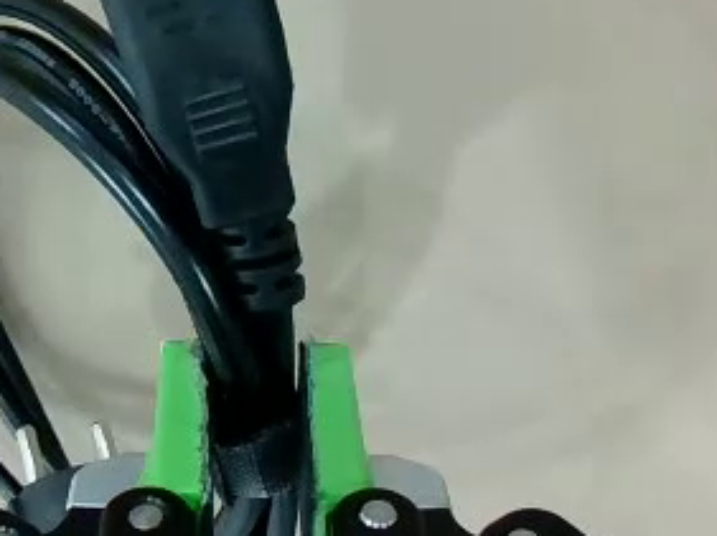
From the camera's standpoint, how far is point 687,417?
0.228 m

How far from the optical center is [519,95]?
19.9cm

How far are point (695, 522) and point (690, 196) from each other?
99mm

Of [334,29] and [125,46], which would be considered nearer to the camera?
[125,46]

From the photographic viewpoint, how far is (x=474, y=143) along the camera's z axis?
0.676ft

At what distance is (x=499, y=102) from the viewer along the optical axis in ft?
0.659

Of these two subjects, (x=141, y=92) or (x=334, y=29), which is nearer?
(x=141, y=92)

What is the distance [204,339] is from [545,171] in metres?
0.098

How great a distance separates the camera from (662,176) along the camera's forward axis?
0.661 ft

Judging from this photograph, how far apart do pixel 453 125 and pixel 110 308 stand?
0.107m

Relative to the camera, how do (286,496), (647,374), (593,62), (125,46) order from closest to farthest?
(125,46) → (286,496) → (593,62) → (647,374)

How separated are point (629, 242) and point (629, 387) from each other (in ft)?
0.133

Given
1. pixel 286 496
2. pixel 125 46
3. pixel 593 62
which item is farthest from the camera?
pixel 593 62

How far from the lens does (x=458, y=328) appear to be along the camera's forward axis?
22.8 centimetres

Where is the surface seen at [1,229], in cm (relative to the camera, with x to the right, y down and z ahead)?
(-9.8, -0.9, 24.0)

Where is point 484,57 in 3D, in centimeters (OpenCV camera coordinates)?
(2.8, -4.5, 19.7)

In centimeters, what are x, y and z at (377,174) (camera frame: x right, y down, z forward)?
(0.5, -2.2, 21.3)

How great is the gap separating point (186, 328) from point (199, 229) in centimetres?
11.2

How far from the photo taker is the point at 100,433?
0.256m

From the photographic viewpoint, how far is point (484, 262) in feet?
0.718

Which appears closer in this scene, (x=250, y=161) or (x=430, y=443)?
(x=250, y=161)

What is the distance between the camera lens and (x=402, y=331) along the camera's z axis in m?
0.231

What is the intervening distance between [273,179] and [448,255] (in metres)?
0.096
